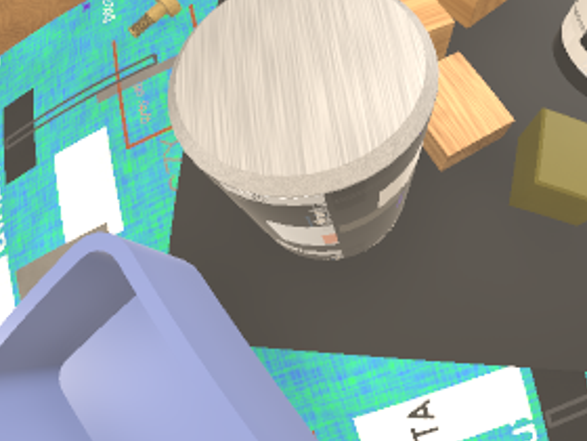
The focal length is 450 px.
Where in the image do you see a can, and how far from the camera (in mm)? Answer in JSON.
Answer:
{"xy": [309, 108], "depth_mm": 110}

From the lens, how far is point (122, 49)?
26.8 centimetres

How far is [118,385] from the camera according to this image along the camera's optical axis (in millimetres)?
211

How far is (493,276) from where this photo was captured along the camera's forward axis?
19.7 cm

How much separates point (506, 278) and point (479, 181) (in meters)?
0.050

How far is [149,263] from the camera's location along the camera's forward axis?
16.2 cm

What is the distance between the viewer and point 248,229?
0.221 meters

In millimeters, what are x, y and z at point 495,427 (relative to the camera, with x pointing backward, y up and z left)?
(-181, -96, -97)

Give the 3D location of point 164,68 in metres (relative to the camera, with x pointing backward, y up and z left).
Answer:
(-0.257, 0.095, 0.078)

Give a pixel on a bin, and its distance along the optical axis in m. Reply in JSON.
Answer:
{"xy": [137, 410], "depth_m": 0.206}

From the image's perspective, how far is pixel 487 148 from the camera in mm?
212

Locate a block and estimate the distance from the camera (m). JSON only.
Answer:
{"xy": [462, 114], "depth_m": 0.197}

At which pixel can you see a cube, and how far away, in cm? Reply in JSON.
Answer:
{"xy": [564, 169], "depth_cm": 16.6}

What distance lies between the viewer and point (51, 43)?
0.285 m

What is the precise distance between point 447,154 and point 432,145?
1.2 cm

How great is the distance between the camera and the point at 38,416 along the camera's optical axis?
7.25 inches
